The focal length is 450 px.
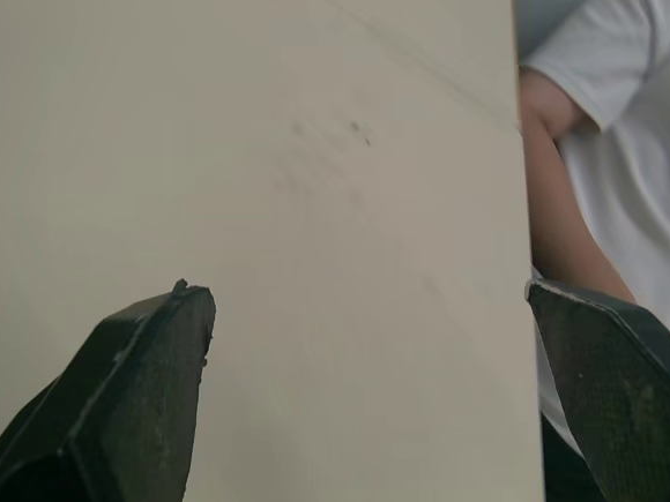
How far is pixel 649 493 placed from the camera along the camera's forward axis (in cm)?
6.3

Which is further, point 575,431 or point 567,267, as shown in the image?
point 567,267

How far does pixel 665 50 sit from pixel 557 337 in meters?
0.584

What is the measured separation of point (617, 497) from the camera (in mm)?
70

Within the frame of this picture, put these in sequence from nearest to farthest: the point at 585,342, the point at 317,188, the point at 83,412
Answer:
the point at 83,412
the point at 585,342
the point at 317,188

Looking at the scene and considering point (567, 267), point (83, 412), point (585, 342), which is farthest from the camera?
point (567, 267)

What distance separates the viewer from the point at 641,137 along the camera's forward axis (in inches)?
20.62

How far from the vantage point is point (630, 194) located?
526 millimetres

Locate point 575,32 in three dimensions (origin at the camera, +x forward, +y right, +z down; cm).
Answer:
(56.0, 30.3, -27.4)

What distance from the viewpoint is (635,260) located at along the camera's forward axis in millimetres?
524

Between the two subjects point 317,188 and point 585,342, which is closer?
point 585,342

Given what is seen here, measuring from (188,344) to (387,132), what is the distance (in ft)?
0.764

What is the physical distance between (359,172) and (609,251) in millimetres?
417

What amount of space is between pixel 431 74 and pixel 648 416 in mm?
345

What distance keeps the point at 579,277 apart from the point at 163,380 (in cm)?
50.9

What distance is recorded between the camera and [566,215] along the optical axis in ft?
1.682

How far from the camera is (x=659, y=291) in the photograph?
1.700 feet

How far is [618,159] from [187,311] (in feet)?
1.945

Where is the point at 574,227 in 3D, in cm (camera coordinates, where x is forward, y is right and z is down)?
(50.9, 27.3, -2.6)

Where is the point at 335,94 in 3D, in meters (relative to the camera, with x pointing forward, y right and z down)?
(0.287, 0.000, -0.099)

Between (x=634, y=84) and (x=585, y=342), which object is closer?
(x=585, y=342)

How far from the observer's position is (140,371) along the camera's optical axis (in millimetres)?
65

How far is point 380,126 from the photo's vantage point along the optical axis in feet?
0.954
